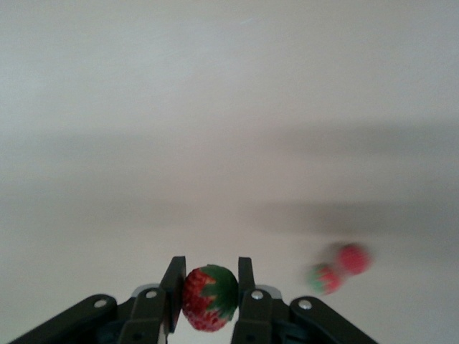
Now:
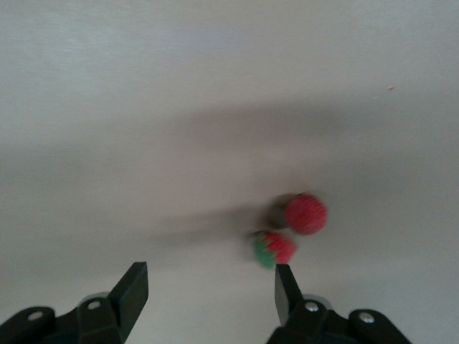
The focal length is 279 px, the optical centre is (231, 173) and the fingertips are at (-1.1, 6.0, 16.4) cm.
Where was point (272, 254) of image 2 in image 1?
[321, 284]
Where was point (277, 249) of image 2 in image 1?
[326, 281]
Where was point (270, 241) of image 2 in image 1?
[322, 274]
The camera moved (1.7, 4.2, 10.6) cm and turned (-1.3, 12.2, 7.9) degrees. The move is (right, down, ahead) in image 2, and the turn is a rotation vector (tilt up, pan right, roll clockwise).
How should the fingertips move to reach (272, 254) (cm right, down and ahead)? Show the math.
Match in image 1: (321, 284)
Lens distortion: small
Without the rotation = (321, 284) rotated by (1.3, -12.2, -7.9) degrees = (271, 263)
Disparity in y = 263 − 254 = 9 px, too small to triangulate
Estimated depth ≈ 21.5 cm
Right of the camera = (x − centre x) × depth / focal length = (272 − 231) × 21.5 / 279 = 3.2 cm
Down from the camera = (y − centre y) × depth / focal length = (254 − 173) × 21.5 / 279 = 6.2 cm
Offset = (right, down, depth) − fingertips = (3.2, 6.2, 21.5) − (-1.1, 6.0, 16.4) = (4.3, 0.2, 5.1) cm
Would closing now pinch that exact spot? no
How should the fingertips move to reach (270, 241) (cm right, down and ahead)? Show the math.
Match in image 1: (322, 274)
Lens distortion: small, but the shift is too small to rely on once the turn is undone
Estimated depth ≈ 21.9 cm
Right of the camera = (x − centre x) × depth / focal length = (270 − 231) × 21.9 / 279 = 3.1 cm
Down from the camera = (y − centre y) × depth / focal length = (241 − 173) × 21.9 / 279 = 5.3 cm
Offset = (right, down, depth) − fingertips = (3.1, 5.3, 21.9) − (-1.1, 6.0, 16.4) = (4.2, -0.7, 5.5) cm
Would closing now pinch that exact spot? no
